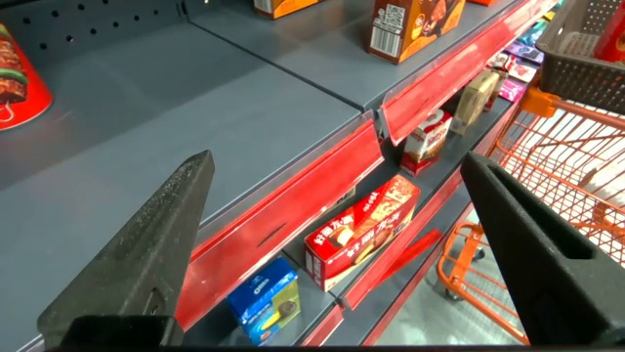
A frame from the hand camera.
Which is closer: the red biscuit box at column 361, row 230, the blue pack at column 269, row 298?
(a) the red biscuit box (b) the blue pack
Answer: b
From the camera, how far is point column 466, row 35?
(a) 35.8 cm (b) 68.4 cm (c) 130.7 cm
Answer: a
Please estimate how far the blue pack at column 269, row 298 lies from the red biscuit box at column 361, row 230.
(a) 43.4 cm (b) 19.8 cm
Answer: b
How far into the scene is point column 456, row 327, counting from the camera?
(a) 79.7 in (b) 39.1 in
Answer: b
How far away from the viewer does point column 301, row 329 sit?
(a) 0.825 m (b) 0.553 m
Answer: b
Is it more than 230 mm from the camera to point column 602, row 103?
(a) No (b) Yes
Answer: b
